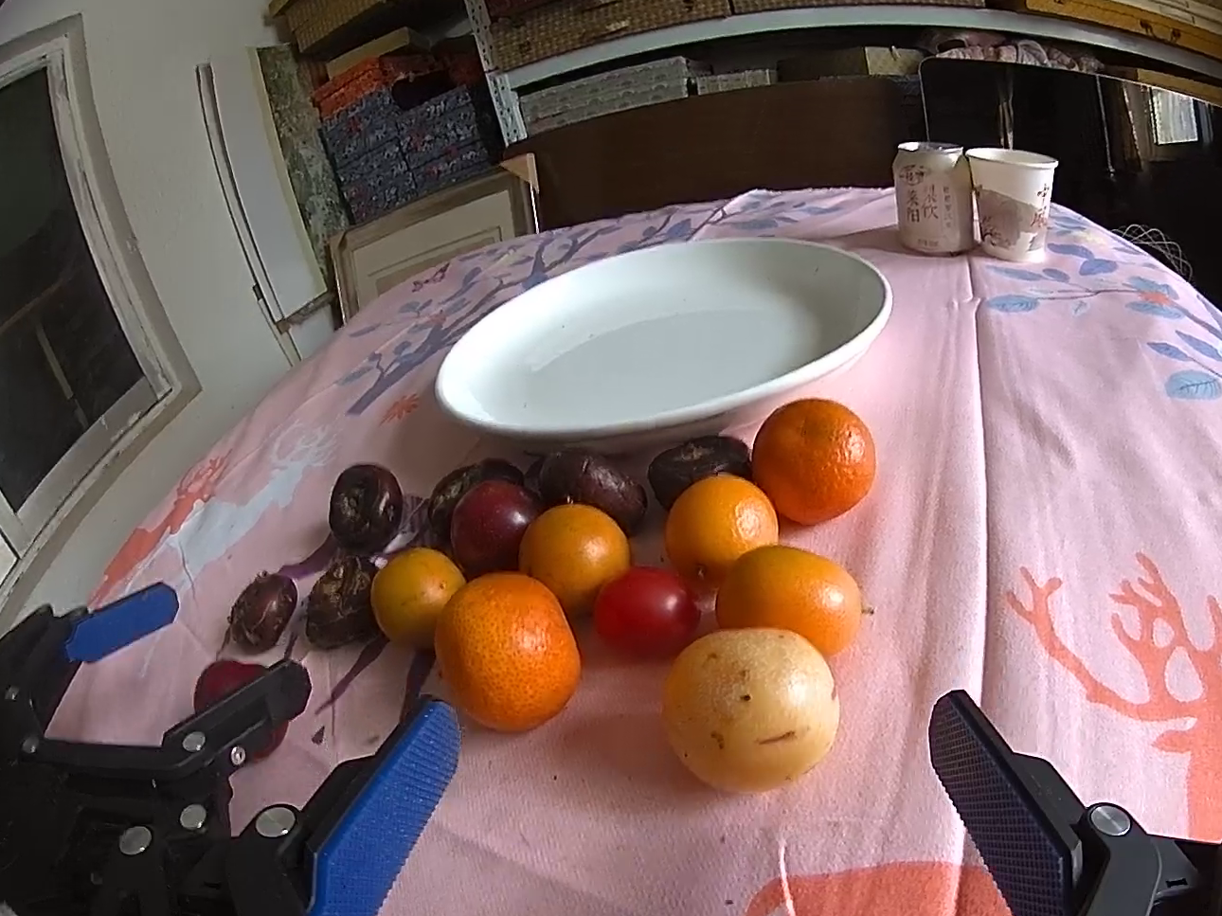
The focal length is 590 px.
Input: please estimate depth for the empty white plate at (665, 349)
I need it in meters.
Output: 0.333
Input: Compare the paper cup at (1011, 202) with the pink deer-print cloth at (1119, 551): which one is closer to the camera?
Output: pink deer-print cloth
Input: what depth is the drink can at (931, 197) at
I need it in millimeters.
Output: 370
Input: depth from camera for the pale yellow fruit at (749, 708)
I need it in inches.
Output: 4.8
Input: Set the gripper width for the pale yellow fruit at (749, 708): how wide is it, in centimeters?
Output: 4.0
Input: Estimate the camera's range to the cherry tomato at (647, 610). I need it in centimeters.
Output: 16.9
